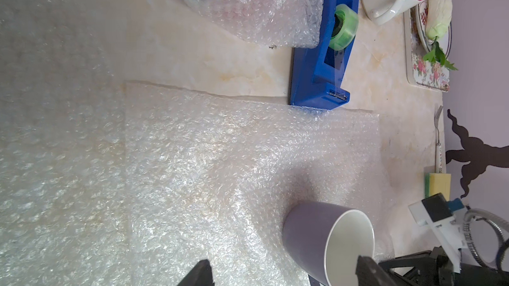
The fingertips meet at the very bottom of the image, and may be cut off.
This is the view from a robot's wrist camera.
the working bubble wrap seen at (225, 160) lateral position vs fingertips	Left 64 millimeters.
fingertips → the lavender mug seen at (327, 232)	140 millimeters.
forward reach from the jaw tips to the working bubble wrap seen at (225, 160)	153 millimeters.
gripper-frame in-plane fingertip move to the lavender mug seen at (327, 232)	Right 49 millimeters; down 82 millimeters.
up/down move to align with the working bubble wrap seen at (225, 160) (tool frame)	Down 29 millimeters.
